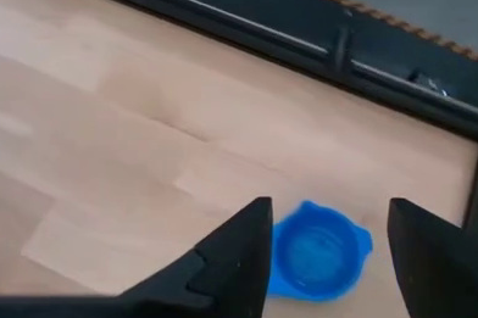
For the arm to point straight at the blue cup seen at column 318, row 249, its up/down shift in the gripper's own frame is 12 cm down.
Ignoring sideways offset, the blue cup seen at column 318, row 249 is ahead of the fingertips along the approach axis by 15 cm.
